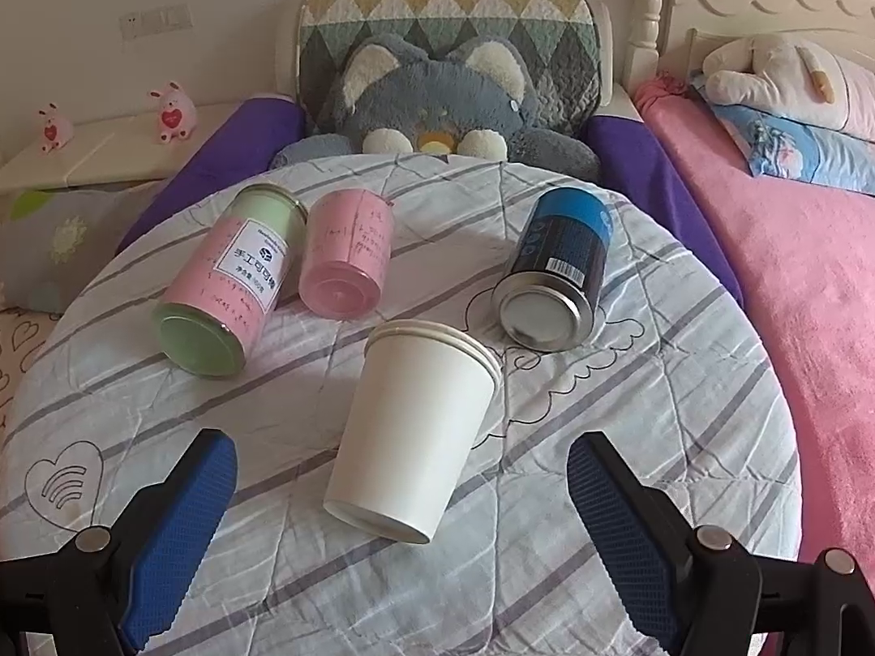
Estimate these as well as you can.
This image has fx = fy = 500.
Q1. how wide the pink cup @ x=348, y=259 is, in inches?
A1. About 2.2 in.

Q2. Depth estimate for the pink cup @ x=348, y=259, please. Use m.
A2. About 0.308 m.

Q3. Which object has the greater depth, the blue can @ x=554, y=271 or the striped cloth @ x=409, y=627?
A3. The blue can.

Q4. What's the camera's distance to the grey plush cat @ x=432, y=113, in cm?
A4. About 89.4 cm.

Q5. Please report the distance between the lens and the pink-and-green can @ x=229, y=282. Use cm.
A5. About 28.5 cm.

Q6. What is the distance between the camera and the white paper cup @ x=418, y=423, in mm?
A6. About 217 mm.

